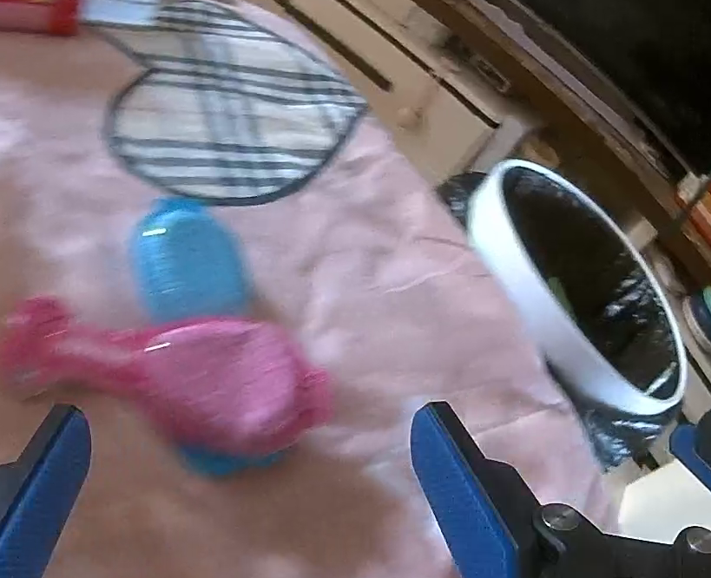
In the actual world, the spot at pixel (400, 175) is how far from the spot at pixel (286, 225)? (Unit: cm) 8.2
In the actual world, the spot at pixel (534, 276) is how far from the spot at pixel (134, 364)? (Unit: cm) 19.0
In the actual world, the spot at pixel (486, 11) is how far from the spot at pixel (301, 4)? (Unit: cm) 41.1
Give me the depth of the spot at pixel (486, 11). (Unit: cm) 100.9
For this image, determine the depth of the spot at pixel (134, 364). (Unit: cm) 14.4
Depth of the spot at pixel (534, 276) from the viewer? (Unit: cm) 25.6
